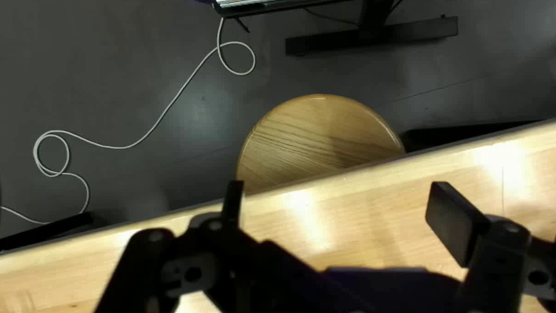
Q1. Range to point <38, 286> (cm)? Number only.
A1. 40.0

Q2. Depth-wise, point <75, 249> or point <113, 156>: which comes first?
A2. point <75, 249>

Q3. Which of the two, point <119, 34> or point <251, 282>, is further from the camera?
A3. point <119, 34>

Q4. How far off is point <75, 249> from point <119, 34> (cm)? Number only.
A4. 131.9

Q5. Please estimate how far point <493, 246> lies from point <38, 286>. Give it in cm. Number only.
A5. 47.9

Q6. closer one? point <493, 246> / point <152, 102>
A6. point <493, 246>

